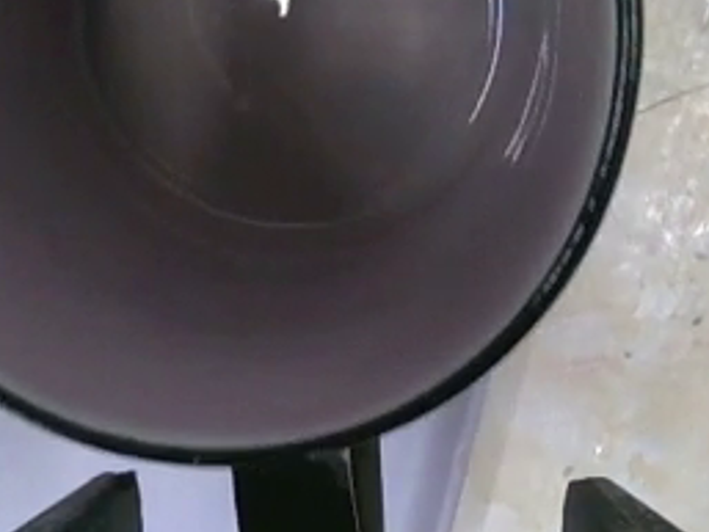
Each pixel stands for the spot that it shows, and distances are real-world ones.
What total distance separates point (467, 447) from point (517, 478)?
0.01m

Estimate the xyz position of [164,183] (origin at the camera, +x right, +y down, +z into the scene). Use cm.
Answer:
(-3.4, -1.4, 19.5)

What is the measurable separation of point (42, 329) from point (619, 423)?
0.13 metres

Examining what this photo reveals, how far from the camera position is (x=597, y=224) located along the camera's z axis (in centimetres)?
11.0

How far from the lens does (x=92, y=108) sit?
183mm

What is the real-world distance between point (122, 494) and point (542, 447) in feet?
0.33

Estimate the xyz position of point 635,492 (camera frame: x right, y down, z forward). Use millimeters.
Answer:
(58, 46, 217)

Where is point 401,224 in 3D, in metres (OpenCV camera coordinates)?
(0.008, -0.007, 0.188)

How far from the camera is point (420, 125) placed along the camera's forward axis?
193 millimetres

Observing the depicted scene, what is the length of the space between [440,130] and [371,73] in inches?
0.62

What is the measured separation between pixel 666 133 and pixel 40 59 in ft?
0.35

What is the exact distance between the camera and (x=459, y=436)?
208mm

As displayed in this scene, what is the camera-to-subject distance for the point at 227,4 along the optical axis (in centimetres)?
18.9

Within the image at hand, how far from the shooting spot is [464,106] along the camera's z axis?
0.19m

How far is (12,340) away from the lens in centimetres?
12.3

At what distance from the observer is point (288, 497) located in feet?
0.44

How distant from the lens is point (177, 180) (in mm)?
196

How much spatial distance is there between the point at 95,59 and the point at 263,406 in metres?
0.09
